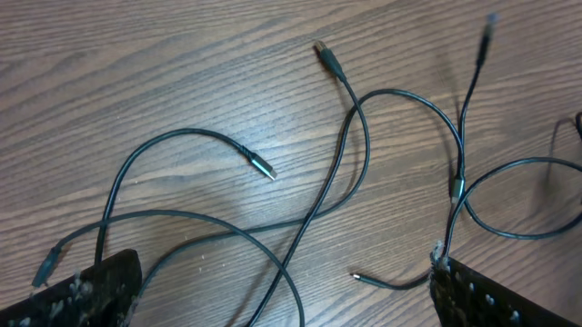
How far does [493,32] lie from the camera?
355 mm

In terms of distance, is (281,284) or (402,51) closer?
(281,284)

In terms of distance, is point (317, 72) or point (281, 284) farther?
point (317, 72)

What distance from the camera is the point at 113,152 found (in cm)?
25.4

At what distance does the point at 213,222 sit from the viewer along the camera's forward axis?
264mm

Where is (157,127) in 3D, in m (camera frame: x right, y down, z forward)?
(-0.120, -0.032, 0.264)

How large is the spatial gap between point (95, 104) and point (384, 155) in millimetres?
275

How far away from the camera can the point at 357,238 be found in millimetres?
294

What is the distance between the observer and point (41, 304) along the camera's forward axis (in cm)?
6.1

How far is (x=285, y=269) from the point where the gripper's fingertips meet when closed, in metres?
0.17

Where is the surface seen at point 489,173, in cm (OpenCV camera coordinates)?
(22.5, 1.1, 33.4)

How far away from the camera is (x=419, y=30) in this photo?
1.092 ft

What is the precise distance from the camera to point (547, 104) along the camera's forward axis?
0.36m

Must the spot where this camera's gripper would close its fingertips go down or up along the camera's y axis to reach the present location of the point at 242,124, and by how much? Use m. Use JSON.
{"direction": "up", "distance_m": 0.071}

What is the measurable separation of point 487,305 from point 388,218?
240 millimetres

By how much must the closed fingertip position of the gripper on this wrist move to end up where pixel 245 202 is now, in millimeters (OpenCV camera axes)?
(-42, 2, 179)

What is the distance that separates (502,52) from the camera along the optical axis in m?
0.36

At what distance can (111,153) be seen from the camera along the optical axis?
0.25 metres

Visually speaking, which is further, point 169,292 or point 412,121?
point 412,121

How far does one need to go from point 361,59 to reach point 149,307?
1.019 ft

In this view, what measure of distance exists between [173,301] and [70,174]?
138mm

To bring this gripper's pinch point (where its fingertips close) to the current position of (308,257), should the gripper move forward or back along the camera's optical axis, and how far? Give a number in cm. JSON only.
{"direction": "forward", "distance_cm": 18.7}

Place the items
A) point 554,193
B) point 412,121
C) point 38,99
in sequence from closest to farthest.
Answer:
point 38,99, point 412,121, point 554,193

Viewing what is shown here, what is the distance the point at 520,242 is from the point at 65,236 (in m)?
0.46

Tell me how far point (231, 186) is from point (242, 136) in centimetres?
4.8

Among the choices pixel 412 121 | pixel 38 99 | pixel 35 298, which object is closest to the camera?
pixel 35 298

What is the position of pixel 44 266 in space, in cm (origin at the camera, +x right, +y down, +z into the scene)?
(-19.3, 8.0, 22.8)
